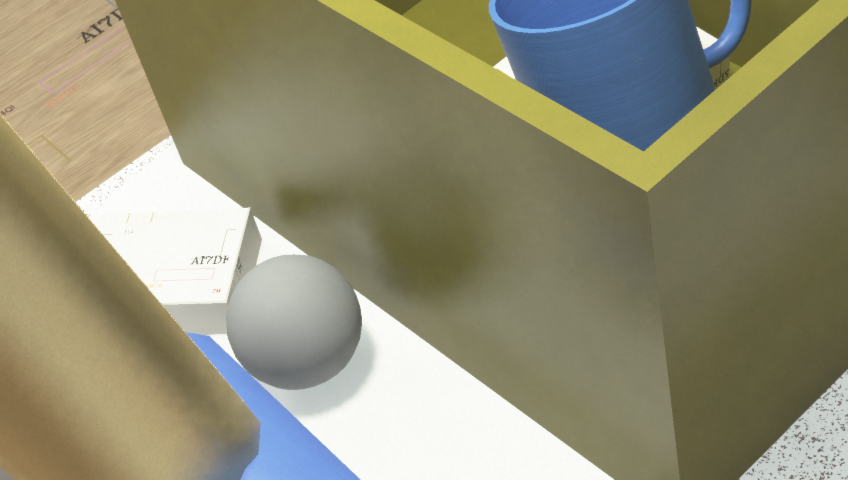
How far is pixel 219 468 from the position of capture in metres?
0.576

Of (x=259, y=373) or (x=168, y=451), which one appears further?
(x=259, y=373)

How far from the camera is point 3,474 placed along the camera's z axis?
67.8 centimetres

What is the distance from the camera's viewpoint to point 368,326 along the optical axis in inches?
32.10

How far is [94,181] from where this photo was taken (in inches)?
75.67

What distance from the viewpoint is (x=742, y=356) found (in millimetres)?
658

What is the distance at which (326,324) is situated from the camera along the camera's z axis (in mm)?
754

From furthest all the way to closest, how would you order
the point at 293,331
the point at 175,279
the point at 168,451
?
the point at 175,279 > the point at 293,331 > the point at 168,451

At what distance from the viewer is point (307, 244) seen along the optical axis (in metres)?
0.846

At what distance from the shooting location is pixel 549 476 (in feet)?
2.411

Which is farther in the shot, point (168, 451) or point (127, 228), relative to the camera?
point (127, 228)

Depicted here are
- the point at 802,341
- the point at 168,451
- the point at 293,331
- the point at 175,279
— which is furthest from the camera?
the point at 175,279

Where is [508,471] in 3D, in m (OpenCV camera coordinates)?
(0.039, 0.108, 0.741)

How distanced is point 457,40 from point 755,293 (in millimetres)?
359

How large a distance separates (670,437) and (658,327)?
7.3 centimetres

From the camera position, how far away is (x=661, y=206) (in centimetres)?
55.4

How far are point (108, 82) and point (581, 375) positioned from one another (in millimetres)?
1466

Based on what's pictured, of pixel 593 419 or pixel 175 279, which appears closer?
pixel 593 419

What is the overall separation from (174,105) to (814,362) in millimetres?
371

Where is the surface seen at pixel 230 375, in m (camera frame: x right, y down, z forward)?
(-0.079, 0.055, 0.647)

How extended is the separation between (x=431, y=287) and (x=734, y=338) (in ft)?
0.532

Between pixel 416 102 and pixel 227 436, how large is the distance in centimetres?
15.5

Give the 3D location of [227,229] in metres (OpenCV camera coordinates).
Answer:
(-0.104, -0.006, 0.843)
